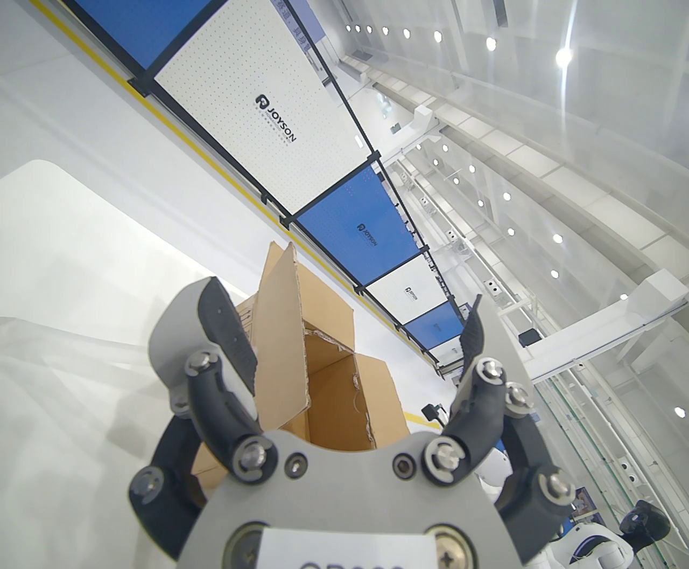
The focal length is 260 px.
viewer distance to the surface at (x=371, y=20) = 6.60 meters
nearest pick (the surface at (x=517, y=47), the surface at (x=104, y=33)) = the surface at (x=104, y=33)
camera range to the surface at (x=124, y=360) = 0.35 meters
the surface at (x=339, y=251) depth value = 3.24 meters
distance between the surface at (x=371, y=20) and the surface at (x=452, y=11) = 3.06 meters
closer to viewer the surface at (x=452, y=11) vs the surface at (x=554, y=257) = the surface at (x=452, y=11)
